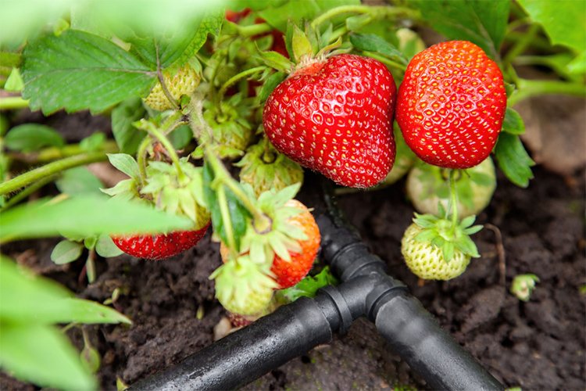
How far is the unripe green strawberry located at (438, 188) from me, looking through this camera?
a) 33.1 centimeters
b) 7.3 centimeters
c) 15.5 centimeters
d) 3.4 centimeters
a)
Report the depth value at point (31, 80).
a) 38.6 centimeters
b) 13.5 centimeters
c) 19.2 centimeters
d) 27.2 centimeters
d)
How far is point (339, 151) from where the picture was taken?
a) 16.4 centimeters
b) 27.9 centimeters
b)
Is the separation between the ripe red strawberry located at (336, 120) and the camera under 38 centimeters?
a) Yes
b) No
a)
